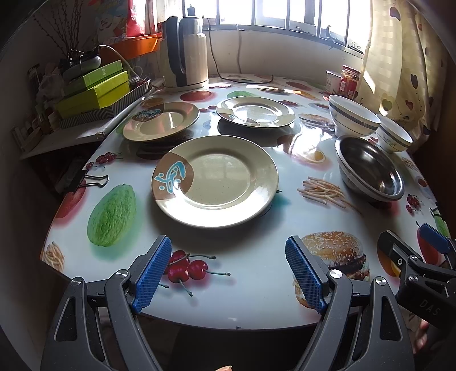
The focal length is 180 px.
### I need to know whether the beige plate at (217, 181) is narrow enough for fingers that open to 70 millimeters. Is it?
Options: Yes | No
No

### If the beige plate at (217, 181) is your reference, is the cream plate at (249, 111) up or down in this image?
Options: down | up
up

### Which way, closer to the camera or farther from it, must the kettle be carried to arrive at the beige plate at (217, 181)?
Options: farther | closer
closer

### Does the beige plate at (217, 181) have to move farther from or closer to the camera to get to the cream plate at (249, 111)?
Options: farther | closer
farther

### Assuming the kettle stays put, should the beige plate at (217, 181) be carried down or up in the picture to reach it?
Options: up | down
up

